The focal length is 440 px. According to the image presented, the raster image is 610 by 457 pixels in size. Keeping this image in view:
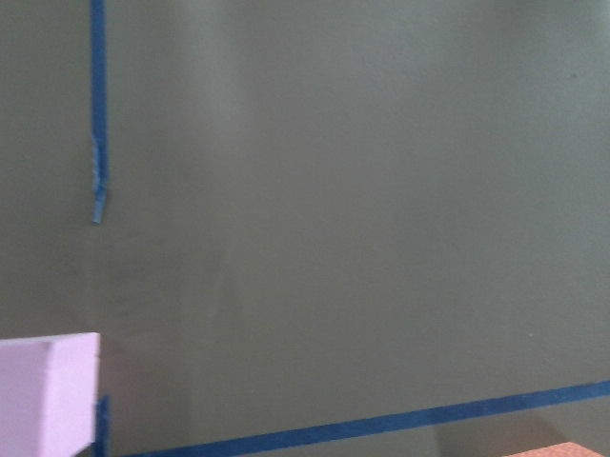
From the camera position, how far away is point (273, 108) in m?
0.284

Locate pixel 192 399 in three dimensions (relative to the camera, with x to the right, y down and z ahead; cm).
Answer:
(-6.4, 9.6, 25.0)

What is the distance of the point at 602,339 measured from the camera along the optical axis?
280mm

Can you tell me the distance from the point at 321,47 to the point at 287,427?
239 millimetres

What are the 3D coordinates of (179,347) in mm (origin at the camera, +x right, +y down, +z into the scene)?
(-72, 68, 255)

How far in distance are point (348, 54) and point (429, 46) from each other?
0.058 meters

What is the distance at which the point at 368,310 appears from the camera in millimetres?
268

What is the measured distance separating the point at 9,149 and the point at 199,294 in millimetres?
139

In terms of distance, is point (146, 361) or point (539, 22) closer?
point (146, 361)

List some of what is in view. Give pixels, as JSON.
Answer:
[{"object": "pink block", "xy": [43, 394]}, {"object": "orange block", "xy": [572, 449]}]

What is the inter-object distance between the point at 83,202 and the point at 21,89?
0.252 feet

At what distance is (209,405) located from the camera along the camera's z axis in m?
0.251

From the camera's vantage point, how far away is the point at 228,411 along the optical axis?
25.1cm

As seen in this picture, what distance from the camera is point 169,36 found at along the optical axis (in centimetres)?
28.3

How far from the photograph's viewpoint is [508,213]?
0.945 feet

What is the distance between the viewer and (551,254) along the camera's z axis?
11.27 inches
